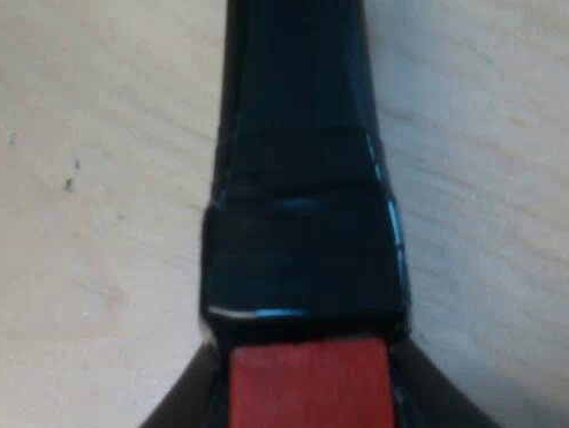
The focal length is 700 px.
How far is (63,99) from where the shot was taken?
159 millimetres

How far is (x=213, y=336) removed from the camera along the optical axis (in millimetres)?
87

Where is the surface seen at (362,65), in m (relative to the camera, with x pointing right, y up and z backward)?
(0.012, 0.022, -0.105)

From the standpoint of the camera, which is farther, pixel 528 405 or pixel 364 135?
pixel 528 405

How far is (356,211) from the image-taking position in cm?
9.3

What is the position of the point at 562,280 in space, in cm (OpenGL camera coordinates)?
(5.7, -1.4, -14.3)

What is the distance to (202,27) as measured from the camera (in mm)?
166

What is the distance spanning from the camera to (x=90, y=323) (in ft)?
0.462

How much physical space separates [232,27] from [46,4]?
0.261ft

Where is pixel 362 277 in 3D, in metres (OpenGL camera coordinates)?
(0.010, -0.008, -0.089)

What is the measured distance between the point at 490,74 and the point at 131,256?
0.293 ft

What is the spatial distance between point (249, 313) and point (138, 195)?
72mm

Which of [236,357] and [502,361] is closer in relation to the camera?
[236,357]

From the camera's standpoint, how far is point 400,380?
0.086 meters

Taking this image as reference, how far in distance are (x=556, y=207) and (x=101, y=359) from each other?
9.8cm

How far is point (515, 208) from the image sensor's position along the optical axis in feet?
0.488

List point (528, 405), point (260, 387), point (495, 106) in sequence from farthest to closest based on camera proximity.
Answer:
point (495, 106), point (528, 405), point (260, 387)

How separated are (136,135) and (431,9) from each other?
75 mm

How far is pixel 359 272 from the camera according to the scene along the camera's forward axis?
0.089 meters

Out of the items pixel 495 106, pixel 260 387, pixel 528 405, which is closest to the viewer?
pixel 260 387

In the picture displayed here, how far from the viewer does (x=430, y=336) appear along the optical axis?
0.139 metres

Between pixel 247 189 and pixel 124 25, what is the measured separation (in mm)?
89
